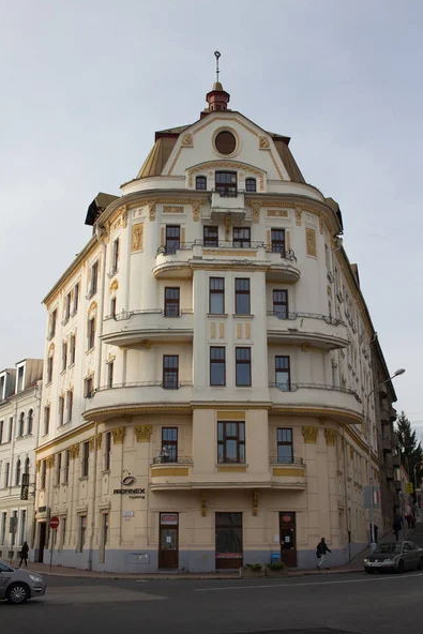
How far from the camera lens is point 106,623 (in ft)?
53.7

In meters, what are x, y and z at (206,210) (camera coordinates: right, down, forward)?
(-0.31, -6.08, 41.40)

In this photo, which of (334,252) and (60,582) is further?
(334,252)

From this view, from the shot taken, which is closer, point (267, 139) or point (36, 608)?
point (36, 608)

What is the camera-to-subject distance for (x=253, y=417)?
122ft

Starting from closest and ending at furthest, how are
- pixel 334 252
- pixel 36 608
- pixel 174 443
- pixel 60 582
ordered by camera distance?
pixel 36 608 < pixel 60 582 < pixel 174 443 < pixel 334 252

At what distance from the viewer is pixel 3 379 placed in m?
69.9

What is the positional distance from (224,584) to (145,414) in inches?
448

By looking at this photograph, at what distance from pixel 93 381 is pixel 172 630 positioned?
29.8 metres

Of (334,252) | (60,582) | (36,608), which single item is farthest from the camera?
(334,252)

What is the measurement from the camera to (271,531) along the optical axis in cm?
3661

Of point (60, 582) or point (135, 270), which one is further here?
point (135, 270)

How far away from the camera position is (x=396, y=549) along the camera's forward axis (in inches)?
1315

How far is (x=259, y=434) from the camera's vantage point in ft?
120

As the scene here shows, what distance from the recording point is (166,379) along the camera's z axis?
128 feet

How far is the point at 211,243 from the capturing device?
4087cm

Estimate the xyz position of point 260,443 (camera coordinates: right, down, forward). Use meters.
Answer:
(2.48, 6.39, 36.54)

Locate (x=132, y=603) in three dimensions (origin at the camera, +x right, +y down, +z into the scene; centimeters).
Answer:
(-230, 831, 2106)

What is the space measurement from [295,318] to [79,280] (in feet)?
60.0

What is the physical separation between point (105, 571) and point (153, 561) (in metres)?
3.31

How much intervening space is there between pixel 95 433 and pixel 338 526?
47.7 ft

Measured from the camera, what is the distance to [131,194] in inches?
1641

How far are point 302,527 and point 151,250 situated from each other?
55.9 ft
